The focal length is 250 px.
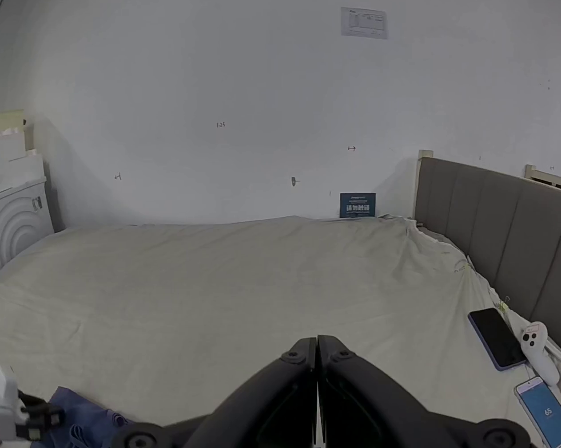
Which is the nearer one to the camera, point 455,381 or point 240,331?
point 455,381

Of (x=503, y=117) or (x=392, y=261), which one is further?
(x=503, y=117)

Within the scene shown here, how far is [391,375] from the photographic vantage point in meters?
0.344

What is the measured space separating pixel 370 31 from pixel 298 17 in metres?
0.346

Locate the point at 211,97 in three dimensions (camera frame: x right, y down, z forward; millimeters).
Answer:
(-343, -590, 1082)

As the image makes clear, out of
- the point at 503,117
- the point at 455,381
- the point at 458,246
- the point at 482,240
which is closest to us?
the point at 455,381

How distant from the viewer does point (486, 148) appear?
101.7cm

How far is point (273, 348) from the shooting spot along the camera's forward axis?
0.441 meters

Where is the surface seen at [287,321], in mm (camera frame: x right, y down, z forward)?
(10, 207, 510)

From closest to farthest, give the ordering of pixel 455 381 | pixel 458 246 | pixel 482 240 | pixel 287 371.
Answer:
1. pixel 287 371
2. pixel 455 381
3. pixel 482 240
4. pixel 458 246

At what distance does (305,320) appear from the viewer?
0.509 m

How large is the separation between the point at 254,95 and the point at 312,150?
0.374 m

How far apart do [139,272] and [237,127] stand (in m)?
0.755

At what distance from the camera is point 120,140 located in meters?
1.176

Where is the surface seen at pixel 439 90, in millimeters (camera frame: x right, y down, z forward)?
(759, -677, 962)

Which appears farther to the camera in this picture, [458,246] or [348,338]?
[458,246]

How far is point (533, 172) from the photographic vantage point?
3.145 feet

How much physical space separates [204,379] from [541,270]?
0.700 m

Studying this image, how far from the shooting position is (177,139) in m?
1.158

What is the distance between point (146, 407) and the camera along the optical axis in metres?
0.313

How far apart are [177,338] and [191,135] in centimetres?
96.7

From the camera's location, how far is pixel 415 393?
0.982 ft

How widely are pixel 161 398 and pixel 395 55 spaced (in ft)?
4.752
